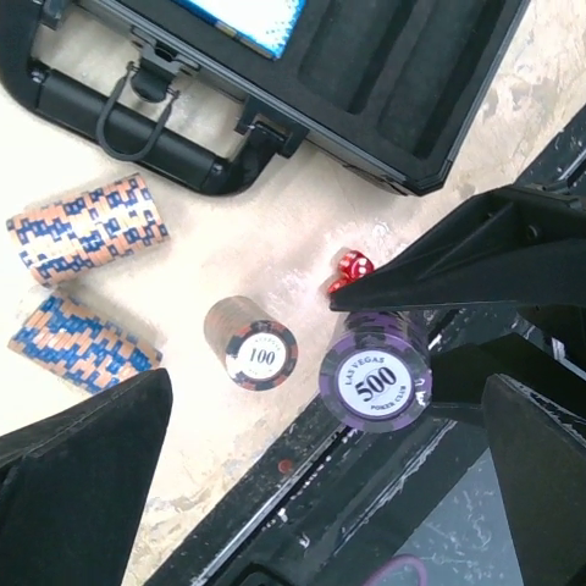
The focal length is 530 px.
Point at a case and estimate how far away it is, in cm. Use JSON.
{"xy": [376, 82], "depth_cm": 29.0}
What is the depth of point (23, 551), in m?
0.082
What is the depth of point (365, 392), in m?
0.188
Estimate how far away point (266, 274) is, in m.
0.343
